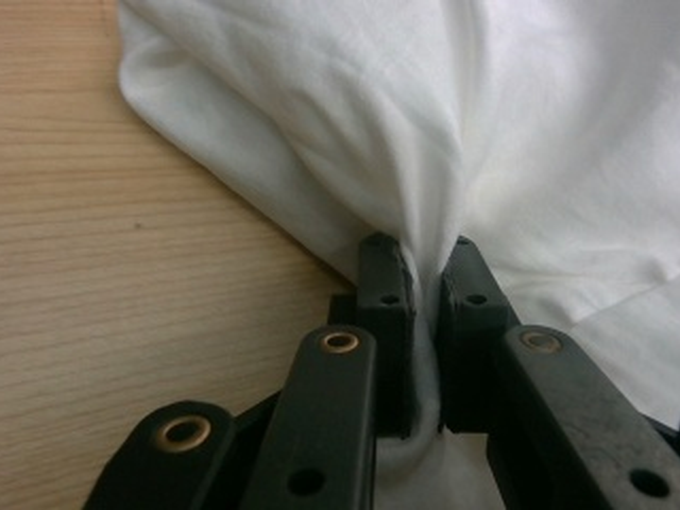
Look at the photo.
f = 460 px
### Say how far point (x=264, y=122) is from the white cloth at (x=576, y=160).
It comes to 10.1 centimetres.

### Looking at this photo, what's the depth of the white cloth at (x=576, y=160)?
The camera is 14.3 centimetres from the white cloth at (x=576, y=160).

### Distance of point (x=264, y=122) from the lens?
It's roughly 10.3 centimetres from the lens.

### Say the depth of point (x=179, y=313).
About 10.5 centimetres from the camera.

### is the camera less than 4 centimetres away from point (x=52, y=341)
nope

